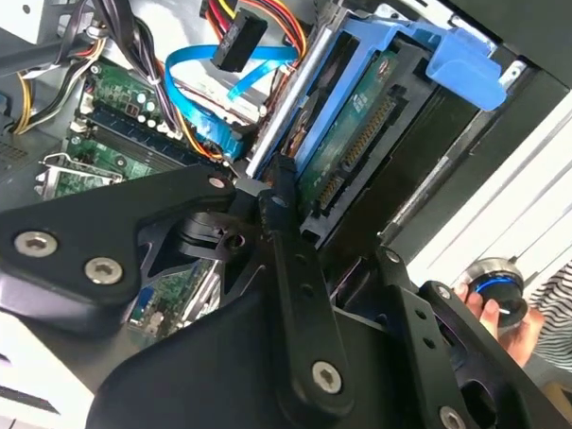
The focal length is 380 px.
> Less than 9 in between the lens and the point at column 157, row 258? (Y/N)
Y
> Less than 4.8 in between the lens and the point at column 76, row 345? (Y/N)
Y
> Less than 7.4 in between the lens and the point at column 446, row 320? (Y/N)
Y
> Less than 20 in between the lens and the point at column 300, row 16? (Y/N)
Y
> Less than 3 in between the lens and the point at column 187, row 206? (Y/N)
N
